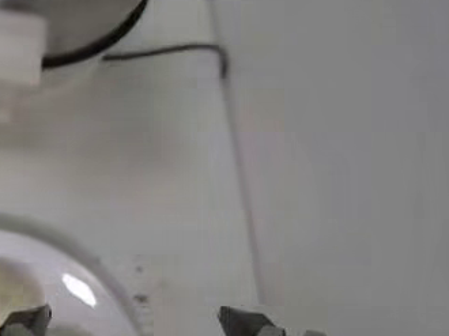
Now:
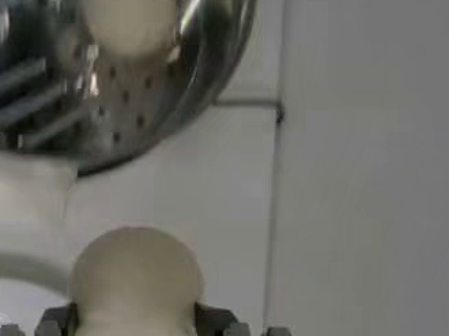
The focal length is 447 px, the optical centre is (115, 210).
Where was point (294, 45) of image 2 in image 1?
out of view
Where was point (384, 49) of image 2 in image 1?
out of view
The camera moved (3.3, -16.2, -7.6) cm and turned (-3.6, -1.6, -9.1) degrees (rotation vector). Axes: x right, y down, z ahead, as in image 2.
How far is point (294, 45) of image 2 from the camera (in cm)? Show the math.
Match in image 1: out of view, so can't triangulate
Depth by eye ≈ 60.2 cm
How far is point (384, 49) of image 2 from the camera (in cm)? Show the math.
Match in image 1: out of view, so can't triangulate
Depth by eye ≈ 50.3 cm
